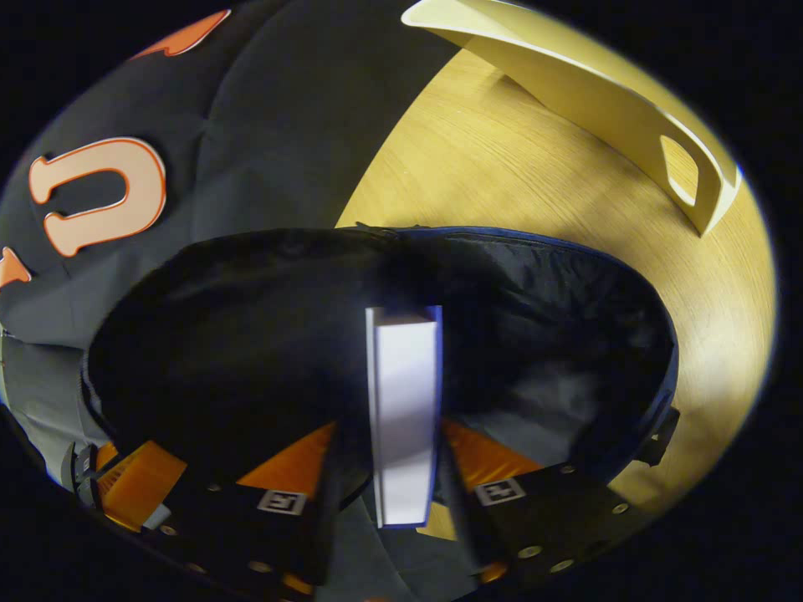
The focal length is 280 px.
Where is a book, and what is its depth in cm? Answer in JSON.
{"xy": [404, 410], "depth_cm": 12.1}
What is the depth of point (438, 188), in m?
0.316
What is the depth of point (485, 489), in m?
0.069
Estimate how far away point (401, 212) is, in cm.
38.5
